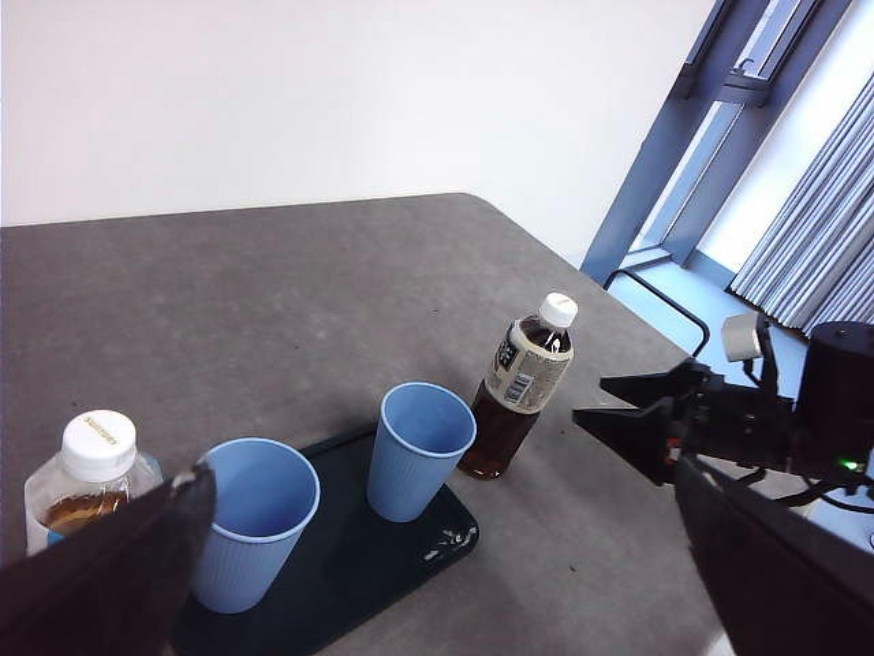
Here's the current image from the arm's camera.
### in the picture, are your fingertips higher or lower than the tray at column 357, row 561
higher

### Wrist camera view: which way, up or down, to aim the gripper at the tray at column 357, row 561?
down

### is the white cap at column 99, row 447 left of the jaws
yes

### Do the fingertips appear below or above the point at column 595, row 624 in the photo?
above

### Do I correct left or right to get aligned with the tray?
left

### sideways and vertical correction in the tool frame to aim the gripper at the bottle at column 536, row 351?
0.078 m right; 0.141 m down

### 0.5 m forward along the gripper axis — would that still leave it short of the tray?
no

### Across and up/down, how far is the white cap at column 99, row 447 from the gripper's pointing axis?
0.160 m left; 0.080 m down

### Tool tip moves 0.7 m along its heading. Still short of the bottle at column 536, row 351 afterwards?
no

